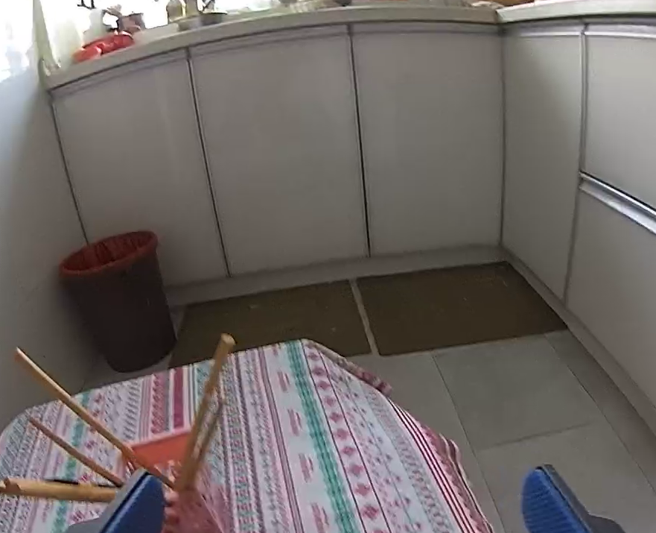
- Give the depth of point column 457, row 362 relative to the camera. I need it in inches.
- 38.8 in
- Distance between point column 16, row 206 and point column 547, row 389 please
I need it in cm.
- 123.9 cm
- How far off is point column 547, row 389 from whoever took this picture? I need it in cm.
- 86.0 cm
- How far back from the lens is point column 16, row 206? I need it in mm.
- 867 mm
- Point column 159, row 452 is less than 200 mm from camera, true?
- No
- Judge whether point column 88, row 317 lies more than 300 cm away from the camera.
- No
